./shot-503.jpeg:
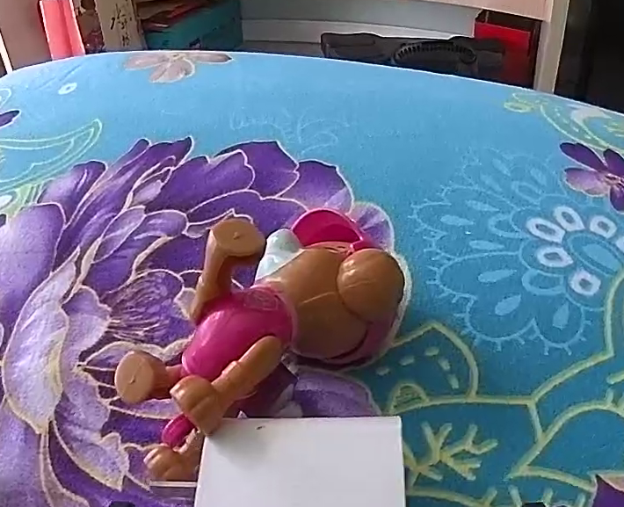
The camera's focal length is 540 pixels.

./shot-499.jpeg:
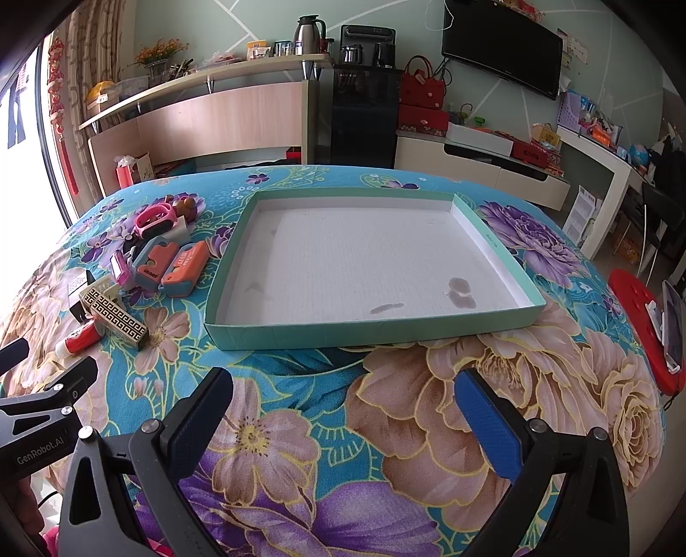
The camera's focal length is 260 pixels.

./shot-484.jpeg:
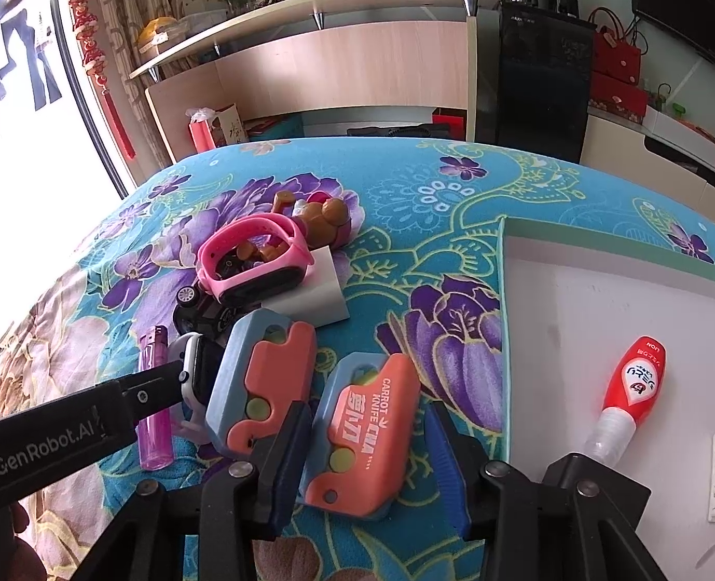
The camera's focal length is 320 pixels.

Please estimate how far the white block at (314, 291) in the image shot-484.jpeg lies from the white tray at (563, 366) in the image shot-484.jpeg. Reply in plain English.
distance from the white block at (314, 291) in the image shot-484.jpeg to the white tray at (563, 366) in the image shot-484.jpeg is roughly 13.2 centimetres
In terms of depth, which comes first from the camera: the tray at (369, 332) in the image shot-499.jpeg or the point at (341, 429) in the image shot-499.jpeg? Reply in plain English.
When the tray at (369, 332) in the image shot-499.jpeg and the point at (341, 429) in the image shot-499.jpeg are compared by distance to the camera, the closer is the point at (341, 429) in the image shot-499.jpeg.
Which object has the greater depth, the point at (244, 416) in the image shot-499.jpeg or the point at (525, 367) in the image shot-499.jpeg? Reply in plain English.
Between the point at (244, 416) in the image shot-499.jpeg and the point at (525, 367) in the image shot-499.jpeg, the more distant from the lens is the point at (525, 367) in the image shot-499.jpeg.
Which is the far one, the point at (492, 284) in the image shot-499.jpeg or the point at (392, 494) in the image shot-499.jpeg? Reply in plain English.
Ranking the point at (492, 284) in the image shot-499.jpeg and the point at (392, 494) in the image shot-499.jpeg by depth, the farther comes out as the point at (492, 284) in the image shot-499.jpeg.
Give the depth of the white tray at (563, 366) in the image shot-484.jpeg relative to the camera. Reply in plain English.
The depth of the white tray at (563, 366) in the image shot-484.jpeg is 13.1 centimetres.
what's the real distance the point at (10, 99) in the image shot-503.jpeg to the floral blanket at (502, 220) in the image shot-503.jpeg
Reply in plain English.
The point at (10, 99) in the image shot-503.jpeg and the floral blanket at (502, 220) in the image shot-503.jpeg are 33.3 centimetres apart.
